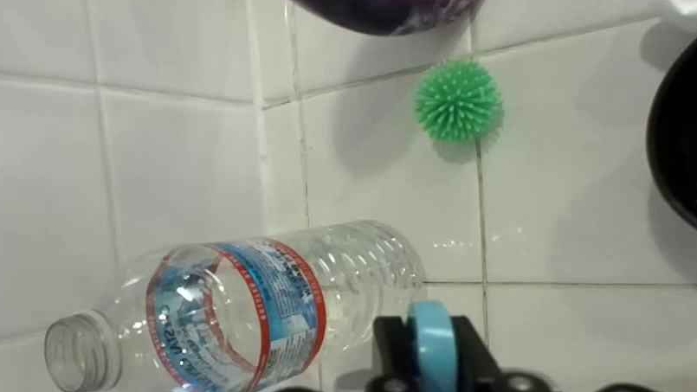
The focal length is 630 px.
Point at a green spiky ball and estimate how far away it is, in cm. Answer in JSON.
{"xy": [457, 100], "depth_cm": 28.9}
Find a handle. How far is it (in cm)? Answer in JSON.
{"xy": [437, 359], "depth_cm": 14.9}
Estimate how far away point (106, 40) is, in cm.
31.8
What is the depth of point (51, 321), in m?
0.294
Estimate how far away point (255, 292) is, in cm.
24.0
